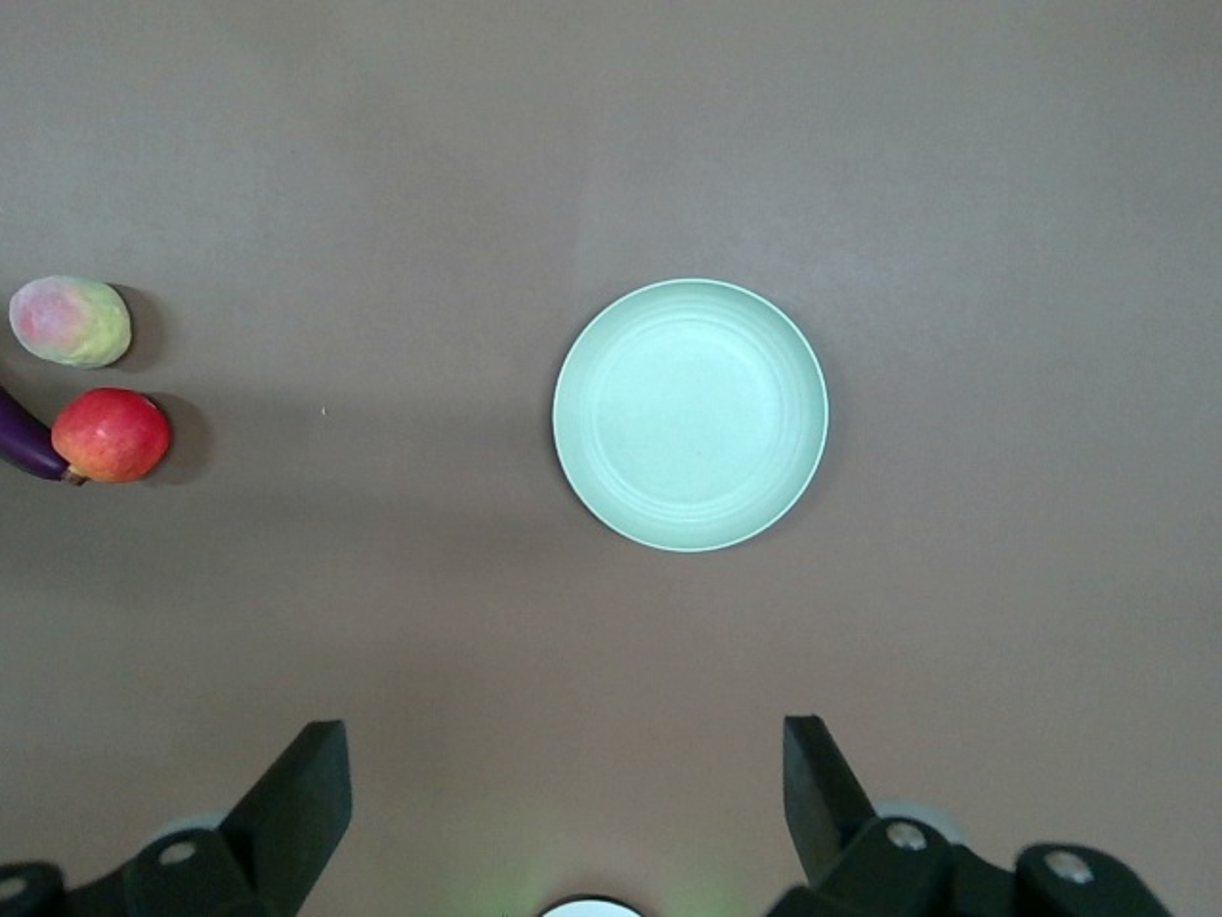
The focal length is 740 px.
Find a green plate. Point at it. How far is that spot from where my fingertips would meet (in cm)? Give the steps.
Where the fingertips would meet: at (567, 730), depth ≈ 16.4 cm
Green plate: at (690, 411), depth ≈ 61.9 cm
Ahead = object depth - fingertip depth = 61.9 - 16.4 = 45.5 cm
Right of the fingertips ≈ 7.3 cm
Down from the fingertips ≈ -10.1 cm
Total distance = √(ahead² + right² + down²) = √(45.5² + 7.3² + (-10.1)²) = 47.2 cm
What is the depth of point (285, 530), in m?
0.662
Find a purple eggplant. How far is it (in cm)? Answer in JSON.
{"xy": [27, 449], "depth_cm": 62.9}
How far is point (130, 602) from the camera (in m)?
0.682
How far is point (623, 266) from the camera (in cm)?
60.4
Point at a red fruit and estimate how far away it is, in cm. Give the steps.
Position in the image: (111, 434)
Edge pixels: (110, 388), (110, 482)
Size in the image = 482 - 388 = 94 px
Physical size ≈ 7.6 cm
Depth = focal length · physical size / size in the image = 740 · 7.6 / 94 = 59.8 cm
